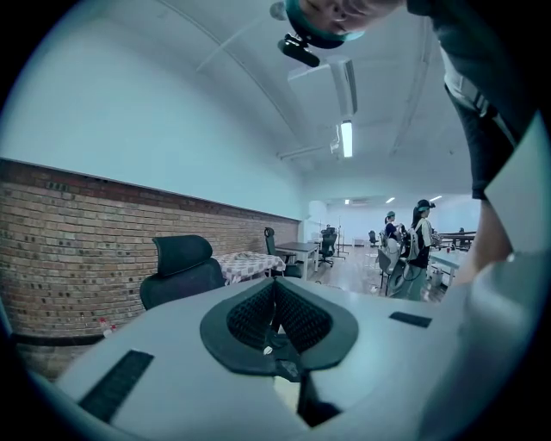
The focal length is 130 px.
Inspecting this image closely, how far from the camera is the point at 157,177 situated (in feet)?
2.878

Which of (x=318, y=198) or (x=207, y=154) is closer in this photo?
(x=207, y=154)

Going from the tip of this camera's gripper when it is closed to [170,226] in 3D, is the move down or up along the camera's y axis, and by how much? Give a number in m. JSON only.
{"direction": "down", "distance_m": 0.057}

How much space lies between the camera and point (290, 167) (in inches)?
131.33

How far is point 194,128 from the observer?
1.121 meters

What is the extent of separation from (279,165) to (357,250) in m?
6.170

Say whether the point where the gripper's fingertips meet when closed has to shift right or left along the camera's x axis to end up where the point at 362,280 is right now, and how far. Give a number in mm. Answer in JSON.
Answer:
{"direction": "right", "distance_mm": 2049}

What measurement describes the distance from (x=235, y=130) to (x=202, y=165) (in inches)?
32.23

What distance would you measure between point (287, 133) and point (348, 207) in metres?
4.974

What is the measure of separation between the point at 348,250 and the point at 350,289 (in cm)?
443.1

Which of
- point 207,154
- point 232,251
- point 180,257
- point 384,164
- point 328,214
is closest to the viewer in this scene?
point 180,257

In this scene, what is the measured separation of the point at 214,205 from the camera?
157.0 cm

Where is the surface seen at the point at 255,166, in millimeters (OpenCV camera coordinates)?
(-281, -814, 2054)

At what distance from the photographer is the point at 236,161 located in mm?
1694

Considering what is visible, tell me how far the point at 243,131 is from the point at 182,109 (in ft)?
3.208

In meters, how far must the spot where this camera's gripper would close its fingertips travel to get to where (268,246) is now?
1.874

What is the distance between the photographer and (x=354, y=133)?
2.442m

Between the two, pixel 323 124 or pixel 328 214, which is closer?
pixel 323 124

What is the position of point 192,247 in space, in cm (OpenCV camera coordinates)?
(-40.6, 16.2, 59.1)

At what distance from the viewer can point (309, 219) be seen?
4.476m

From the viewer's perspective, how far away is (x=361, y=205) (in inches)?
218.36

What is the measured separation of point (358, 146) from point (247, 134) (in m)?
2.987

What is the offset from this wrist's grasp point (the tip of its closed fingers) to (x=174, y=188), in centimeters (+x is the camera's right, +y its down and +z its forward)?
(-91.3, -30.9, 91.1)

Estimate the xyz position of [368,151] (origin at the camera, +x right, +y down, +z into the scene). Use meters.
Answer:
(2.776, -1.863, 2.995)

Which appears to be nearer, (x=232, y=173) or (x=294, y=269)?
(x=232, y=173)

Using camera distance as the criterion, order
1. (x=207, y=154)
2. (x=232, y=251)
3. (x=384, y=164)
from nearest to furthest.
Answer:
(x=207, y=154)
(x=232, y=251)
(x=384, y=164)

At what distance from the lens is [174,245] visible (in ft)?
1.593
